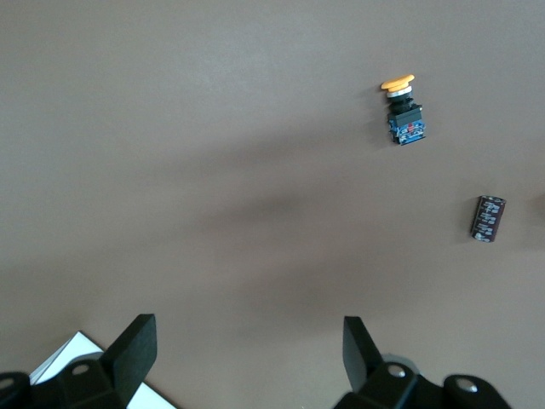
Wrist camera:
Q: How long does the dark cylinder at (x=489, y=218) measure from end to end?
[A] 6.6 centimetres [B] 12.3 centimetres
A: [A] 6.6 centimetres
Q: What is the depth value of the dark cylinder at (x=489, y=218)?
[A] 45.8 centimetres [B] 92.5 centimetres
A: [A] 45.8 centimetres
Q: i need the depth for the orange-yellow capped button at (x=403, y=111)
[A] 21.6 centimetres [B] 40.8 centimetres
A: [B] 40.8 centimetres
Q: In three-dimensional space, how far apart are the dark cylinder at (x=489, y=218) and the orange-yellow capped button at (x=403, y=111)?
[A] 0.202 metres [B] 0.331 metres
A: [A] 0.202 metres
